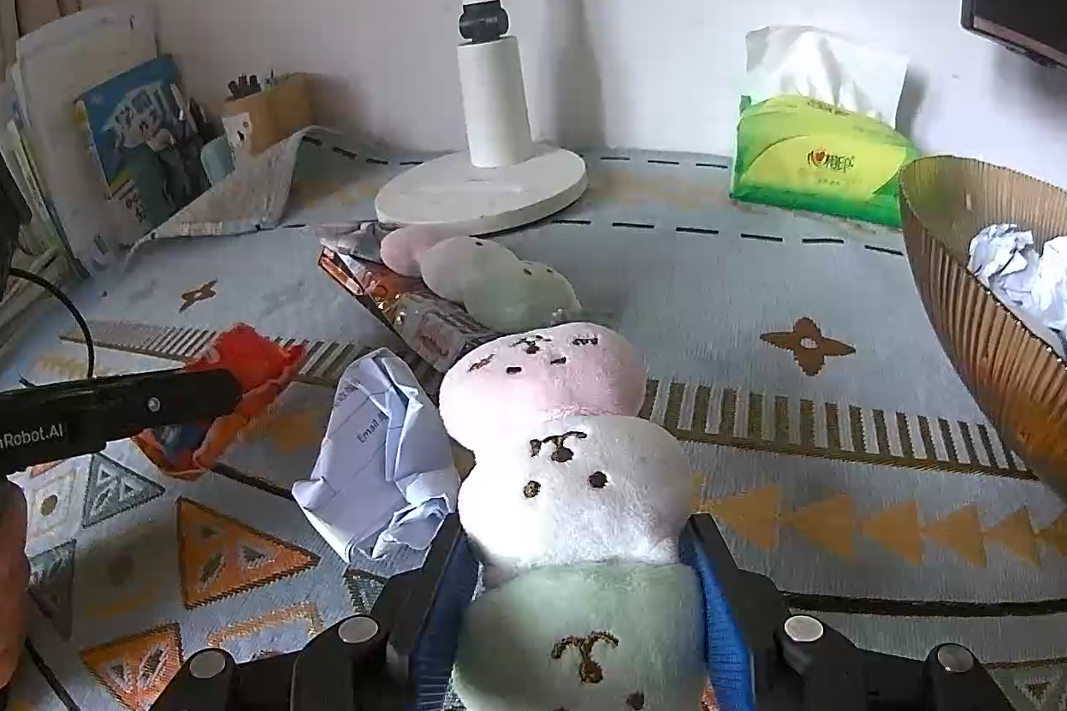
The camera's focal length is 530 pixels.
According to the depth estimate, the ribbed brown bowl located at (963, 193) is 9 in from the camera.
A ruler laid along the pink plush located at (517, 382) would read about 2 in.
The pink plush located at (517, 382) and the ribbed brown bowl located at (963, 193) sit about 11 in from each other.
